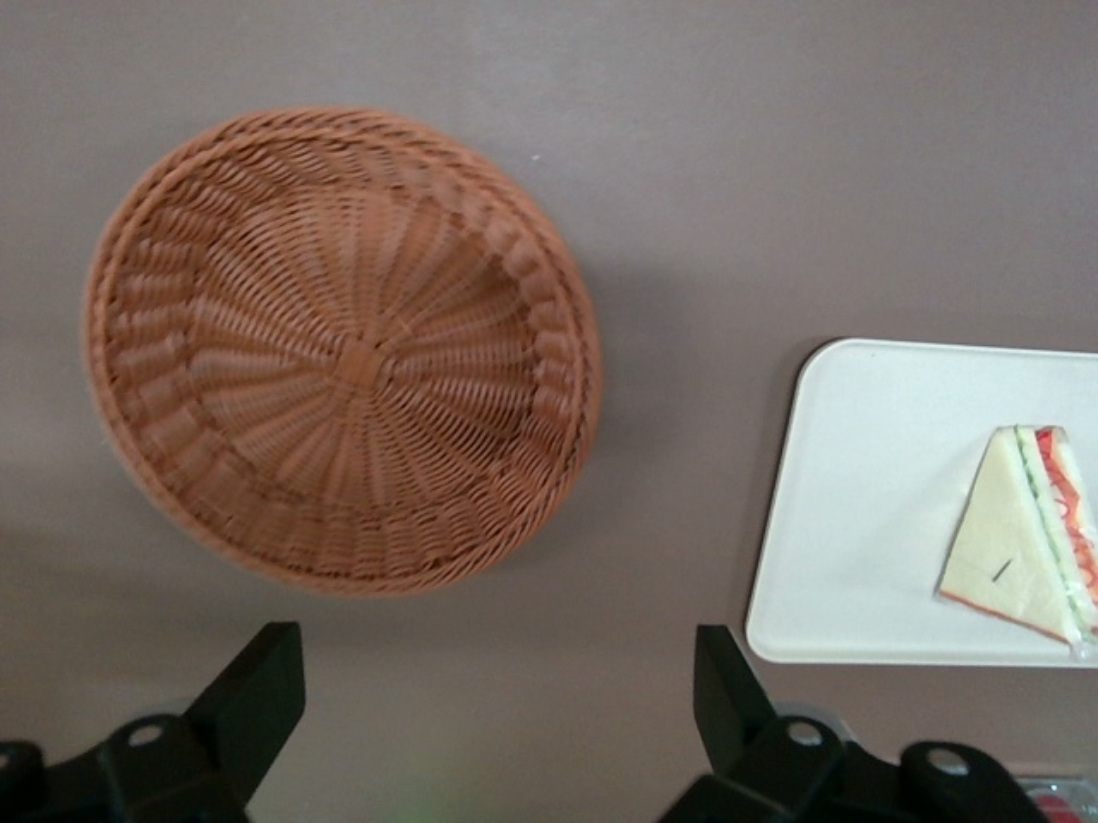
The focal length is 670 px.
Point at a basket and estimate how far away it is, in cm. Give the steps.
Location: (340, 338)
Edge pixels: (86, 351), (597, 351)
Size in the image = 597 - 86 = 511 px
True size ≈ 28.6 cm
Distance from the camera = focal length × true size / size in the image = 670 × 28.6 / 511 = 37.5 cm
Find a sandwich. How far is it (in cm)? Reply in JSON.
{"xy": [1023, 561], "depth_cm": 44.3}
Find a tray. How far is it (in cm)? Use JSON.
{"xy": [894, 419], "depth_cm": 46.9}
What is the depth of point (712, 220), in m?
0.41
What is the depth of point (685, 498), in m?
0.48
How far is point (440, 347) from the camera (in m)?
0.42
